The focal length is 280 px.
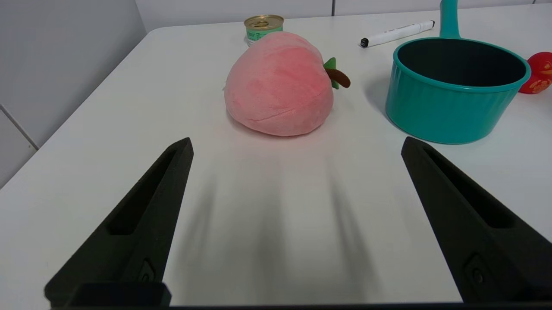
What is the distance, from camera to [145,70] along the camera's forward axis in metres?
0.422

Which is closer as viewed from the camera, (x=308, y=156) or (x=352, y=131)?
(x=308, y=156)

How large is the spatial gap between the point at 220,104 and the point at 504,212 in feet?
0.997

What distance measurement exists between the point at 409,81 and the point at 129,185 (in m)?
0.263

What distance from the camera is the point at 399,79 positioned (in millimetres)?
256

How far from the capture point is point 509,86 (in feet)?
0.722

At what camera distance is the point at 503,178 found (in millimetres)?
228

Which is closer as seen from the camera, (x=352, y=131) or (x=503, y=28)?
(x=352, y=131)

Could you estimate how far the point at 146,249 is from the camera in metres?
0.075

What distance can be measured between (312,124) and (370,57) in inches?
8.43

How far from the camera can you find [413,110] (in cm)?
25.6

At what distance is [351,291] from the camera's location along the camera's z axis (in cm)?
16.8

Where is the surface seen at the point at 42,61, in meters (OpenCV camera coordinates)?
(-0.266, -0.109, 0.309)

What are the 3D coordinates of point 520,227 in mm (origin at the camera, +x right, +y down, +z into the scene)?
(64, 18, 73)

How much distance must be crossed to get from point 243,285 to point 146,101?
276 millimetres

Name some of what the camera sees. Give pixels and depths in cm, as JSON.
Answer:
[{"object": "duck", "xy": [538, 72], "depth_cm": 30.1}, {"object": "pot", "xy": [457, 91], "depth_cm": 22.2}]

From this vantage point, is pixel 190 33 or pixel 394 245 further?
pixel 190 33

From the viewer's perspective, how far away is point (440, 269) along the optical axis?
175 mm
